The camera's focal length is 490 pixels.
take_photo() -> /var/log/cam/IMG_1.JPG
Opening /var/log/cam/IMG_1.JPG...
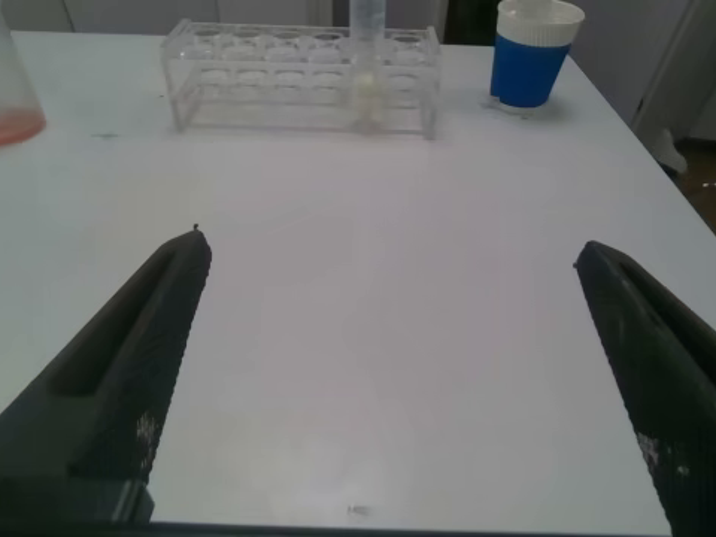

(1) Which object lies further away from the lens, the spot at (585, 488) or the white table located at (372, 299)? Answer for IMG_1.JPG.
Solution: white table located at (372, 299)
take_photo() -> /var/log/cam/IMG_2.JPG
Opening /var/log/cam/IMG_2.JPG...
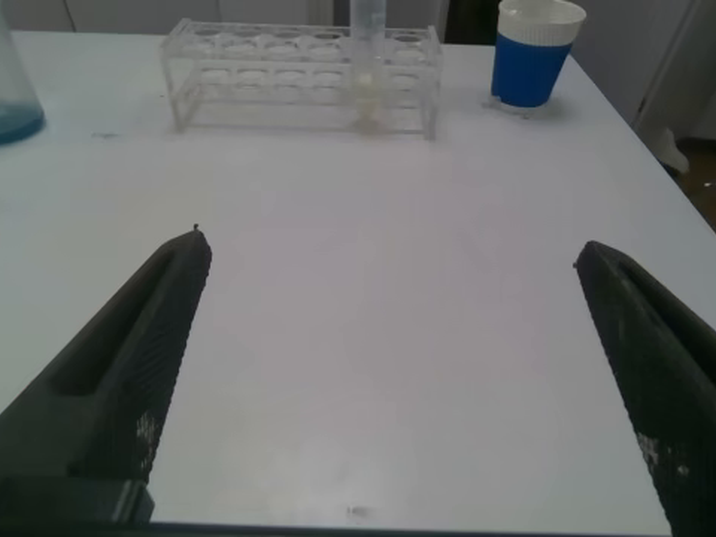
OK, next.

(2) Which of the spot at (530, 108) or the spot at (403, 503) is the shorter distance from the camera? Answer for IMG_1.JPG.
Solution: spot at (403, 503)
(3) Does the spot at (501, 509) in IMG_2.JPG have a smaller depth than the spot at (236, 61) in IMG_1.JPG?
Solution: yep
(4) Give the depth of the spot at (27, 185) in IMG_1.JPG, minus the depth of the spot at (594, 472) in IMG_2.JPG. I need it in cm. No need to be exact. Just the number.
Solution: 15
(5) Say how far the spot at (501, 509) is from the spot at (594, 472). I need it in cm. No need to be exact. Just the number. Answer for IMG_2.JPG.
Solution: 5
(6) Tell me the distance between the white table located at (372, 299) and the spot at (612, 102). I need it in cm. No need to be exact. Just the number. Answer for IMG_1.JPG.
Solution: 152
